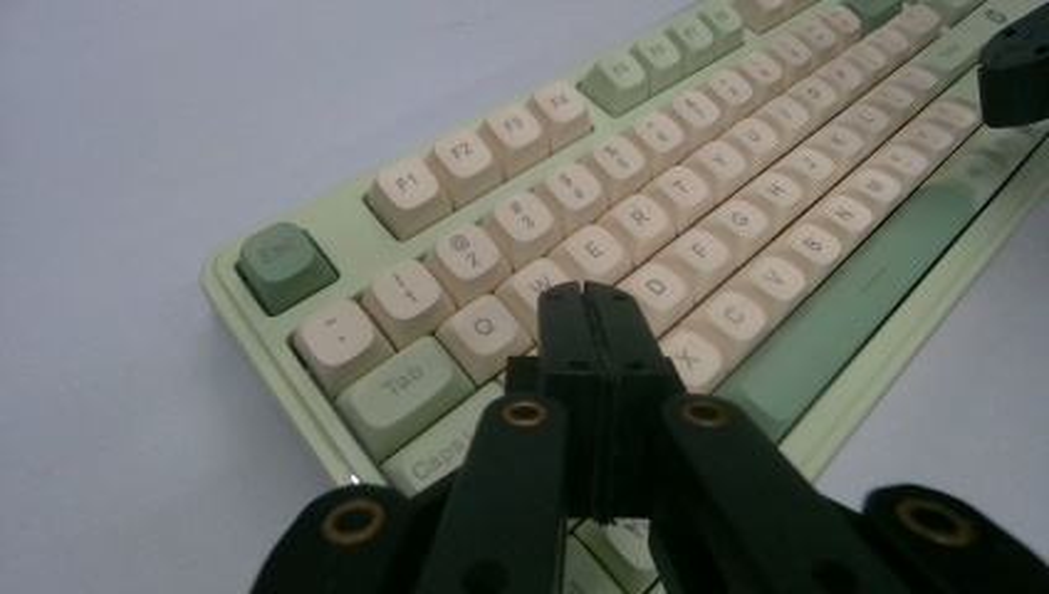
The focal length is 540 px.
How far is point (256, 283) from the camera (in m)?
0.13
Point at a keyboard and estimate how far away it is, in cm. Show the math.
Location: (755, 172)
Opposite edges: (205, 262), (1011, 227)
Span in pixels = √((1011 - 205)² + (262 - 227)²) = 807 px
True span ≈ 24.6 cm
Depth = focal length × true span / span in pixels = 540 × 24.6 / 807 = 16.5 cm
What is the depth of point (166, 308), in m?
0.17
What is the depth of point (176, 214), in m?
0.18
